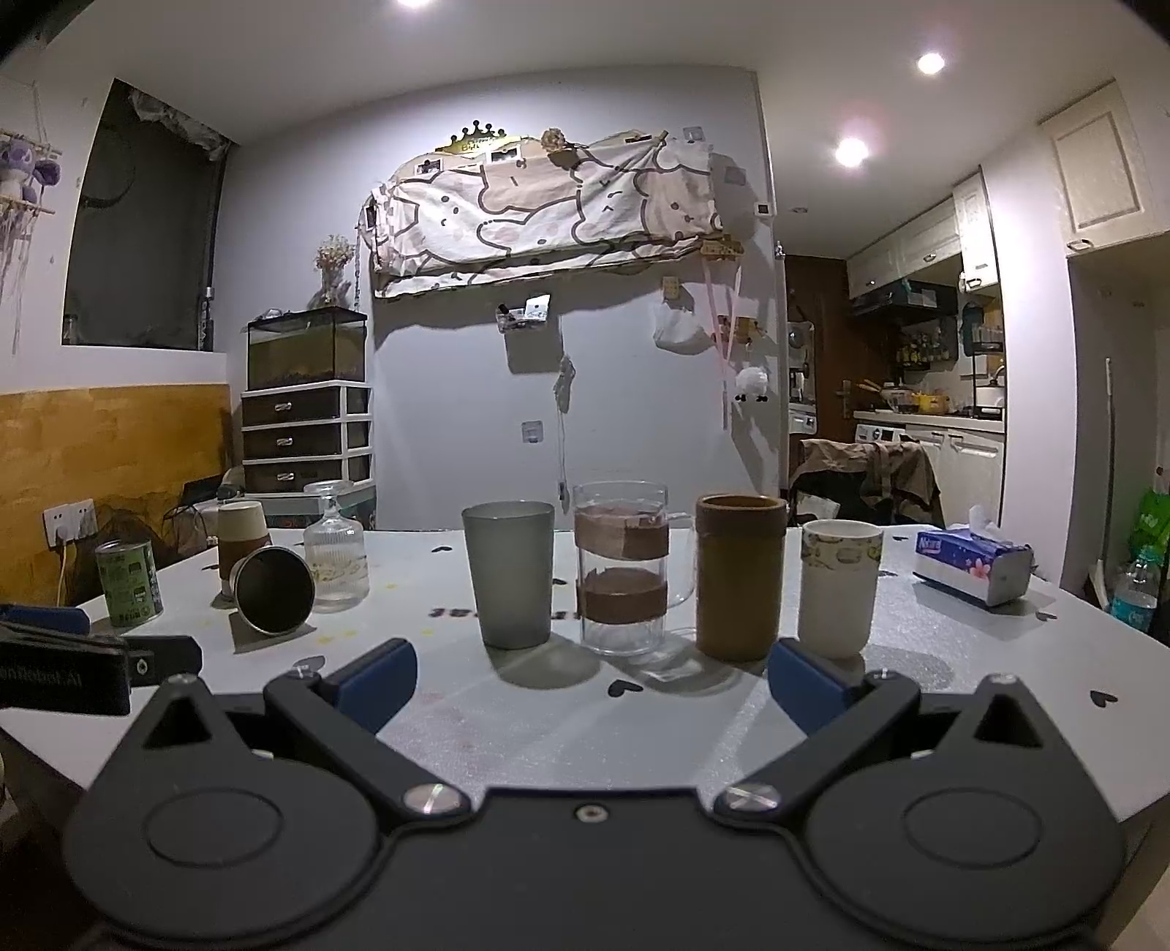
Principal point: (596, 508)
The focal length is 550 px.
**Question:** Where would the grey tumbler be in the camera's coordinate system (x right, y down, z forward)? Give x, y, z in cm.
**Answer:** (-6.5, 2.1, 40.6)

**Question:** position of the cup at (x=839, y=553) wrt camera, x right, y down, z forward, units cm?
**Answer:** (17.0, 3.2, 35.4)

